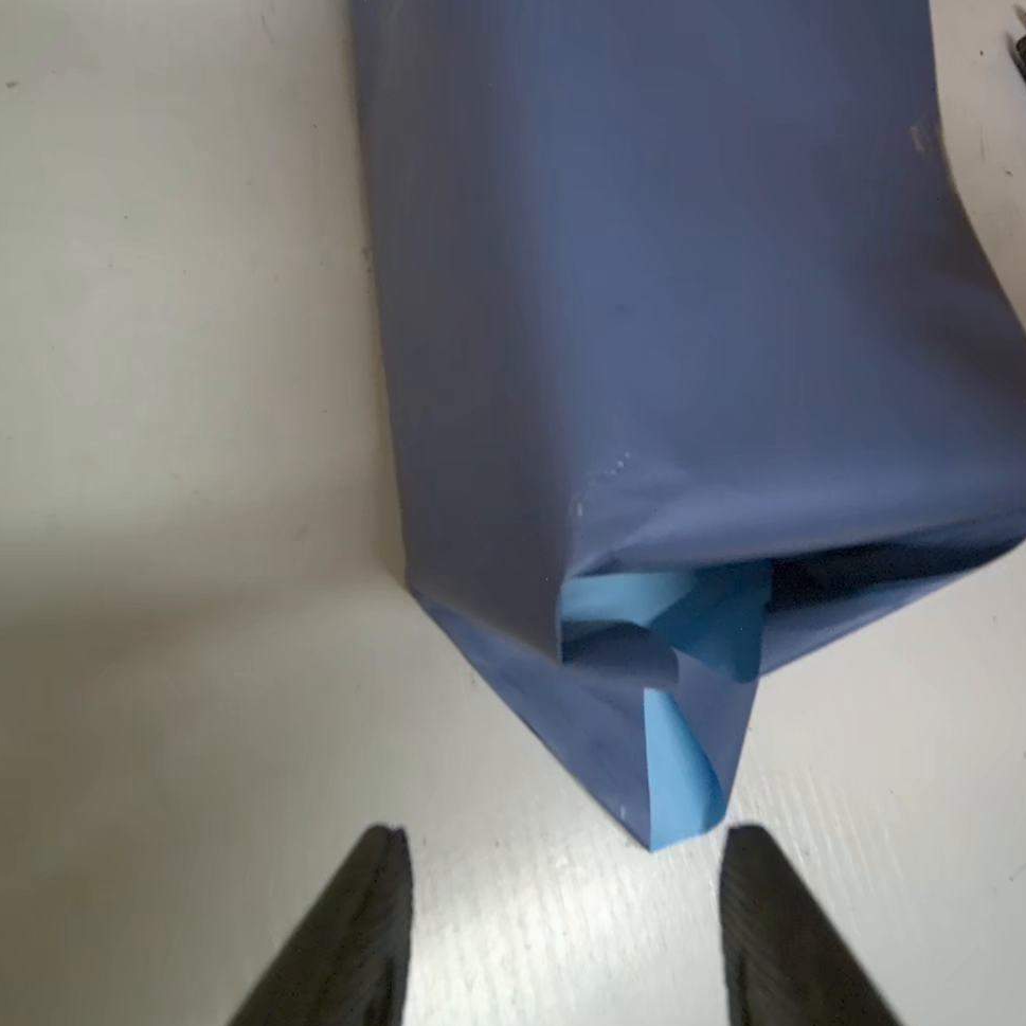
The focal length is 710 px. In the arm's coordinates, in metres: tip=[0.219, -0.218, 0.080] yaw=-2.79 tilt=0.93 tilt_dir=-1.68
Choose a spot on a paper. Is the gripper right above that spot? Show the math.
Paper: pixel (655, 215)
Going straight down, the gripper lands at: (387, 820)
Error right in the picture ≈ 0.016 m
Error up in the picture ≈ 0.102 m
Picture right, in the arm's axes = (cos(yaw), sin(yaw)) = (cos(-2.79), sin(-2.79)) = (-0.939, -0.344)
Picture up, in the arm's axes = (-sin(yaw), cos(yaw)) = (0.344, -0.939)
Move = error right × picture right + error up × picture up = 0.016 × (-0.939, -0.344) + 0.102 × (0.344, -0.939) = (0.020, -0.101) m
New position = tip + move = (0.219, -0.218) + (0.020, -0.101) = (0.239, -0.319) m
Length of the move = √(0.020² + (-0.101)²) = 0.103 m
Lined up (within 0.02 m)? 0.103 ≥ 0.02, so no
